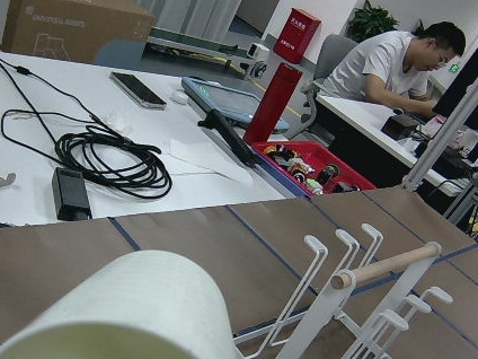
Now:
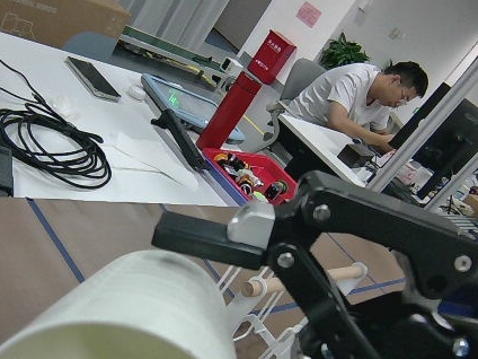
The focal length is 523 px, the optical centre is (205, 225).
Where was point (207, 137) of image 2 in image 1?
[254, 131]
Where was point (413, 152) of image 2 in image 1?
[463, 119]
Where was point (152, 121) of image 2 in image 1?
[199, 123]
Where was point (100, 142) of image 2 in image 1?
[158, 153]
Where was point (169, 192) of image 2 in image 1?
[227, 191]
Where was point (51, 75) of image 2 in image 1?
[99, 93]
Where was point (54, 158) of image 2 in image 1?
[119, 174]
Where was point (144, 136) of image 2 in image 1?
[195, 139]
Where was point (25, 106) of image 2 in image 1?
[85, 128]
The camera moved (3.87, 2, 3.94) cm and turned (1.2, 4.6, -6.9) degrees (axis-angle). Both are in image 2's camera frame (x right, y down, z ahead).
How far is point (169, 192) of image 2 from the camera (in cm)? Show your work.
In image 1: (227, 191)
Lens distortion: small
Without the rotation = (227, 191) rotated by (-1.2, -4.6, 6.9) degrees = (188, 202)
Disparity in x = 188 - 169 = 19 px
Pixels from centre = 188 - 205 = -17 px
Depth = (focal length · move right - pixels from centre · move ahead) / disparity = (523 · 3.87 - (-17) · 3.94) / 19 = (2024.01 - (-66.98)) / 19 = 2090.99 / 19 = 110.1 cm
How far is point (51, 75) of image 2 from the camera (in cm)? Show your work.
In image 1: (99, 93)
Lens distortion: small
Without the rotation = (99, 93) rotated by (-1.2, -4.6, 6.9) degrees = (72, 88)
Disparity in x = 72 - 51 = 21 px
Pixels from centre = 72 - 205 = -133 px
Depth = (focal length · move right - pixels from centre · move ahead) / disparity = (523 · 3.87 - (-133) · 3.94) / 21 = (2024.01 - (-524.02)) / 21 = 2548.03 / 21 = 121.3 cm
